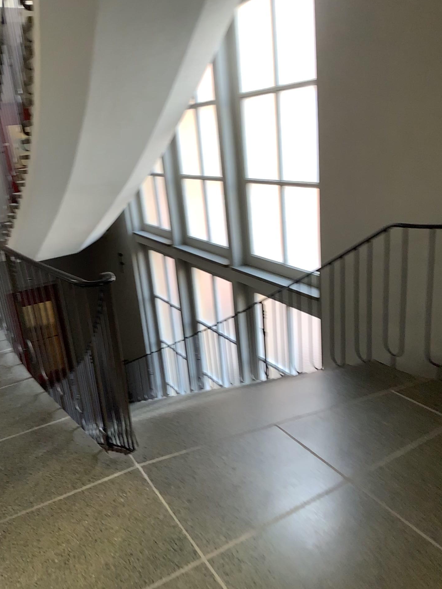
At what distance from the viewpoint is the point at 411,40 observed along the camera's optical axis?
9.73ft

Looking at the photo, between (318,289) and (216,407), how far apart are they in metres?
1.86

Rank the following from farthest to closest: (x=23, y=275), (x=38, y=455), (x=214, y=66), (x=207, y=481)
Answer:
1. (x=214, y=66)
2. (x=23, y=275)
3. (x=38, y=455)
4. (x=207, y=481)

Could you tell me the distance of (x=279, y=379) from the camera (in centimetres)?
313

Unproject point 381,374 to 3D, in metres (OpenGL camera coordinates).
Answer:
(1.00, -0.50, -3.07)

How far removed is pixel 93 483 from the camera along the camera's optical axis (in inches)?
90.1

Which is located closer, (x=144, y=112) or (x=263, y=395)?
(x=263, y=395)

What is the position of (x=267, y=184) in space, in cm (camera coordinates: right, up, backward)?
(47, 110, -497)

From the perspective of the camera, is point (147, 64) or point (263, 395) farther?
point (147, 64)

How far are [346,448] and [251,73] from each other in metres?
3.75

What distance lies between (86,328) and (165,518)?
1080 millimetres

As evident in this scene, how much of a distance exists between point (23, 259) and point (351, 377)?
2100 millimetres

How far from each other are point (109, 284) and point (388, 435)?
1561 millimetres

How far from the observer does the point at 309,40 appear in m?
3.98

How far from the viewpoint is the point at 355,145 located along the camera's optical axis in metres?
3.57

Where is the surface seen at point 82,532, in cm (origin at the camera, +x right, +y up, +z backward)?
(-56, -97, -201)

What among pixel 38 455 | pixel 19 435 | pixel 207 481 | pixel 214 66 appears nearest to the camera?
pixel 207 481

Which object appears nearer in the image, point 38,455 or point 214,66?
point 38,455

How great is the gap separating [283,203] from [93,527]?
3.56m

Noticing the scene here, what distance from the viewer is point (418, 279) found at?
3346 mm

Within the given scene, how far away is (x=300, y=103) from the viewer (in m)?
4.29

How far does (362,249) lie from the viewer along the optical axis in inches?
147

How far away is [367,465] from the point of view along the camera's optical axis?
2238 mm
